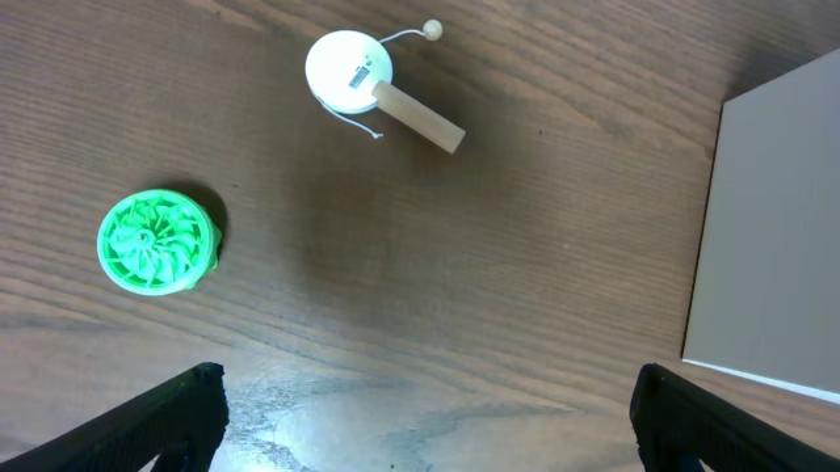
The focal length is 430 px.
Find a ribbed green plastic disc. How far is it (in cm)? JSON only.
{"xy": [159, 241], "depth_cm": 20.5}
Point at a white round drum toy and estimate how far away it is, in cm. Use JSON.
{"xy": [348, 59], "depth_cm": 24.4}
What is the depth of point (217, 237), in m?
0.22
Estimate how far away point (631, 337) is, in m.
0.27
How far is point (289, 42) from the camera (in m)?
0.25
